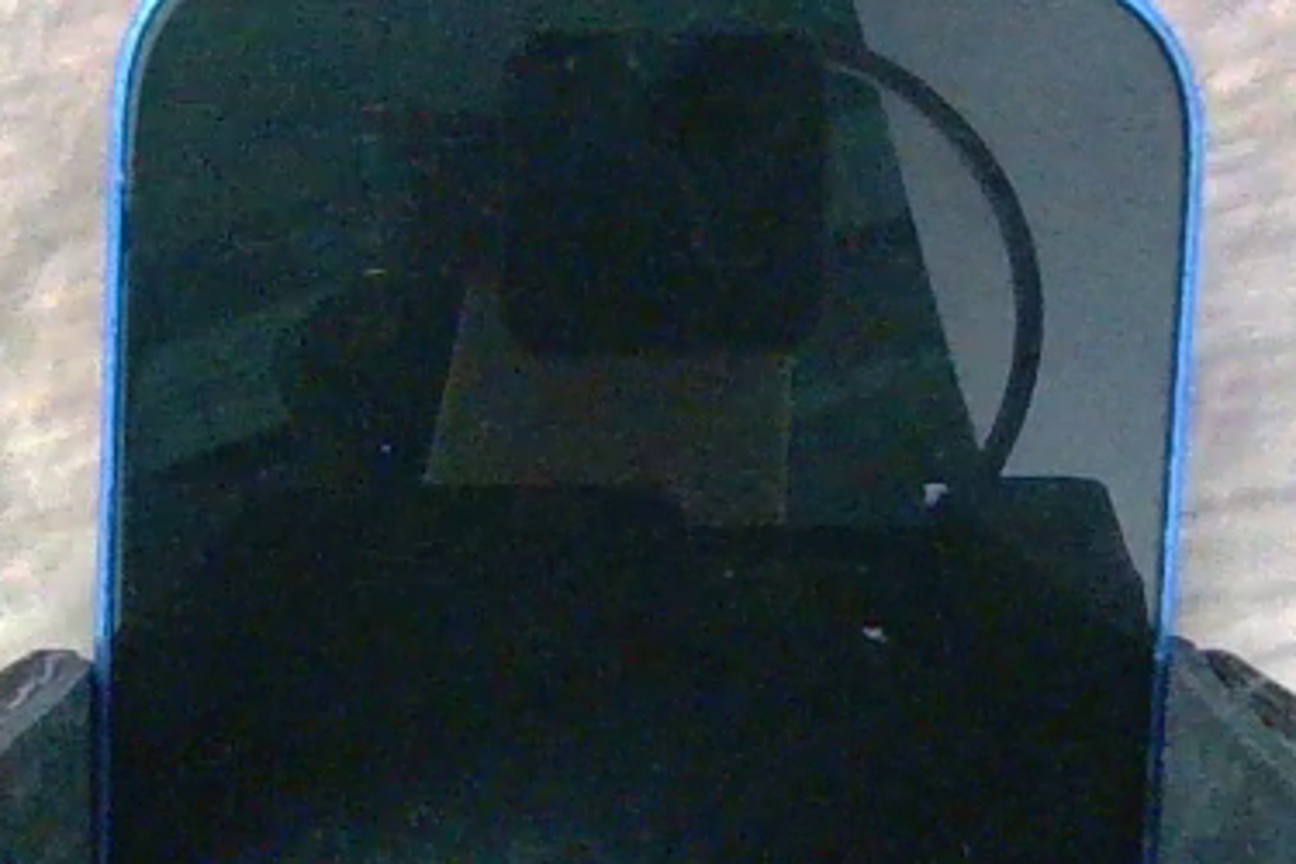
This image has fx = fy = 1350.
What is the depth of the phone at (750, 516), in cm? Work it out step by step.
Actual span ≈ 7.0 cm
Edge pixels: (110, 494), (1174, 531)
Span in the image = √((1174 − 110)² + (531 − 494)²) = 1065 px
Distance = focal length × actual span / span in the image = 1350 × 7.0 / 1065 = 8.9 cm
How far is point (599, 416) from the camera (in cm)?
8.7
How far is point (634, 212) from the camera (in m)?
0.09
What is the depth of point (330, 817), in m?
0.09
